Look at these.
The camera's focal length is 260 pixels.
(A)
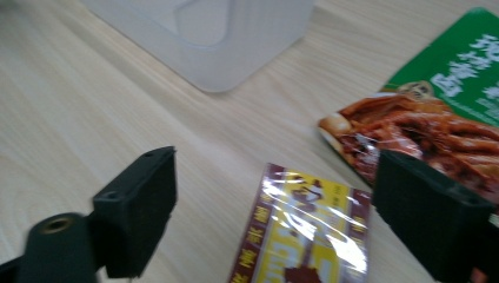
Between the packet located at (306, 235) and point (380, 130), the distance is 91 millimeters.
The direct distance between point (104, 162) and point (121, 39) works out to 137 millimeters.
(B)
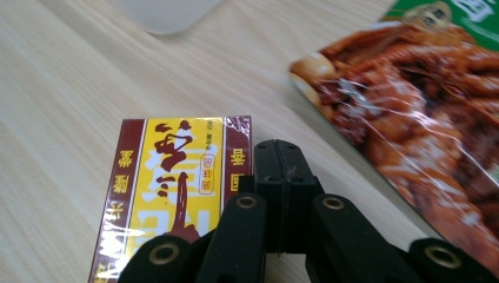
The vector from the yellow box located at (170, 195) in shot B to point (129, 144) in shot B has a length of 33 millimeters.
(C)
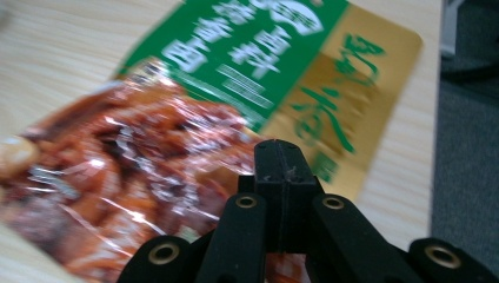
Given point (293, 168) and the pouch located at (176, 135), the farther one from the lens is the pouch located at (176, 135).
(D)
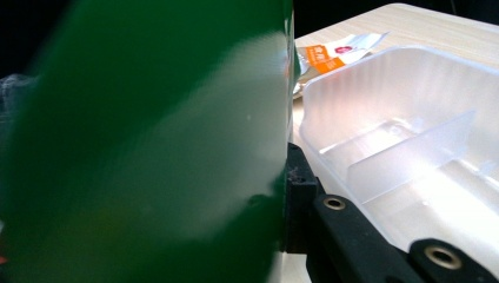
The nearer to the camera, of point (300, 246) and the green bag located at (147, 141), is the green bag located at (147, 141).
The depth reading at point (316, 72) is 409 millimeters.
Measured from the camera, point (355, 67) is 257 millimeters away.
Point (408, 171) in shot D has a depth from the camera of 236 millimeters.
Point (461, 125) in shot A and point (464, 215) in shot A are 157 millimeters apart.
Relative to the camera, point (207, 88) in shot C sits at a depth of 147 millimeters.
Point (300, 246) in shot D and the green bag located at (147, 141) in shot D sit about 59 millimeters from each other.
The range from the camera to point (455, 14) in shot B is 149 millimeters.
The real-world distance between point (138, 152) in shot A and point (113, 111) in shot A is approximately 46 millimeters.
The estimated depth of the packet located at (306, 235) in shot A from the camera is 136 millimeters.
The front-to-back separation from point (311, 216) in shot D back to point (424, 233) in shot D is 136 millimeters.
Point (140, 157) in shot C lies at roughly 124 millimeters from the camera.
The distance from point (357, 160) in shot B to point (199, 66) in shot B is 104 millimeters.
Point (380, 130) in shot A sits 174 millimeters from the camera.
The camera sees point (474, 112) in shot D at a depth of 222 millimeters.
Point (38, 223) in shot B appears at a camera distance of 122 millimeters.
